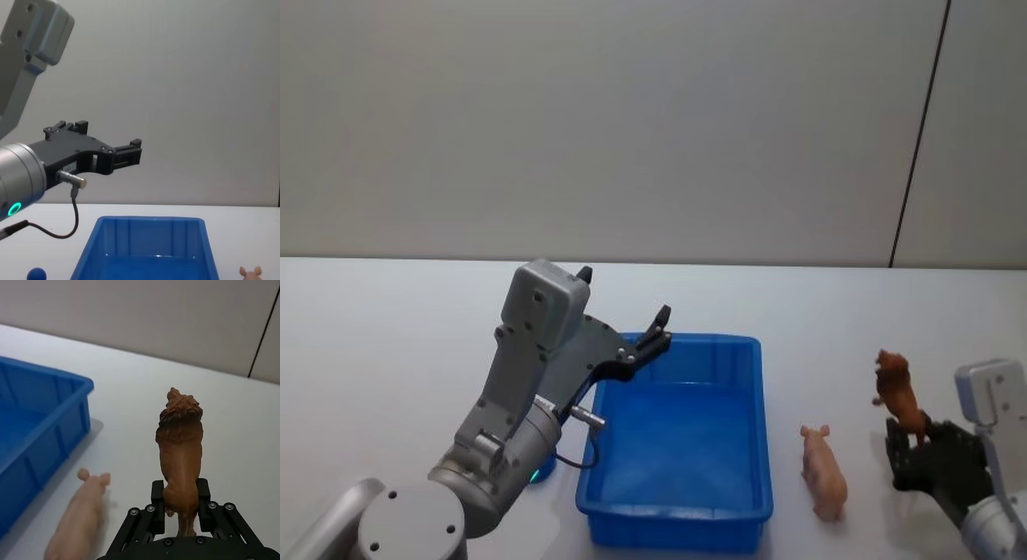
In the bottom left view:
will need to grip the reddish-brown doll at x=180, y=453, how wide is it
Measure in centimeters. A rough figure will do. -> approx. 3 centimeters
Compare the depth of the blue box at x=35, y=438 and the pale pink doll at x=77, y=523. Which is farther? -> the blue box
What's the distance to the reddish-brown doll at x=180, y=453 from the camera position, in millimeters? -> approx. 163 millimeters
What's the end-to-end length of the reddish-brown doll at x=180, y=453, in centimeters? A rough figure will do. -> approx. 8 centimeters
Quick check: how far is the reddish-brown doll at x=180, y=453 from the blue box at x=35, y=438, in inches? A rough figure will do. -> approx. 5 inches
